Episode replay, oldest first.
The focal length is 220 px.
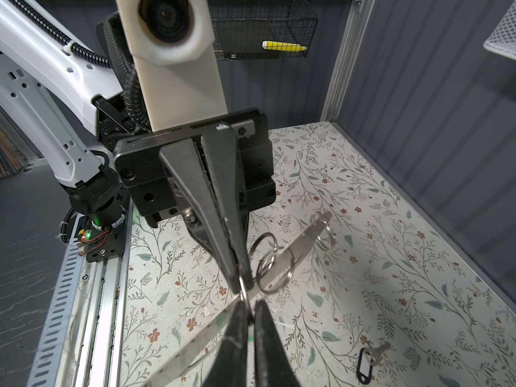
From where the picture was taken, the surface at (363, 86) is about 72.0 cm away.
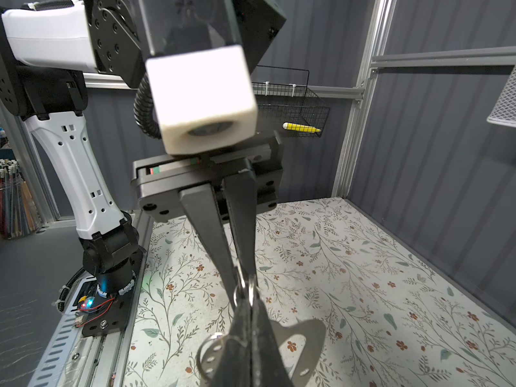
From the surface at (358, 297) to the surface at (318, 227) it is 24.4 cm.
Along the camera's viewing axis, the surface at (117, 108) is 60.0 cm out.
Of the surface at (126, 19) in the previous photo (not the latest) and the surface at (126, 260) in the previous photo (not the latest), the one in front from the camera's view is the surface at (126, 19) in the previous photo (not the latest).
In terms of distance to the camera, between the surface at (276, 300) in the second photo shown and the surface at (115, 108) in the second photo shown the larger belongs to the surface at (115, 108) in the second photo shown.
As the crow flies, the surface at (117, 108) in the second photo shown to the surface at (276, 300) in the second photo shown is 63.3 cm.
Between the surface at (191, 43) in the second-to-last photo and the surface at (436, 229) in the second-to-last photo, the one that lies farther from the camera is the surface at (436, 229) in the second-to-last photo.
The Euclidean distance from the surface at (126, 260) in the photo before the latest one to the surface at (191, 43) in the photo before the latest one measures 47.8 cm.
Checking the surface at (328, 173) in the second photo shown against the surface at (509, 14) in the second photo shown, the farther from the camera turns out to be the surface at (328, 173) in the second photo shown.
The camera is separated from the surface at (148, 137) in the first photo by 13.7 cm.
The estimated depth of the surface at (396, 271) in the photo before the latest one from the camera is 47.6 cm.
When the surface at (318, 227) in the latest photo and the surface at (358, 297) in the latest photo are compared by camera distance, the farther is the surface at (318, 227) in the latest photo.
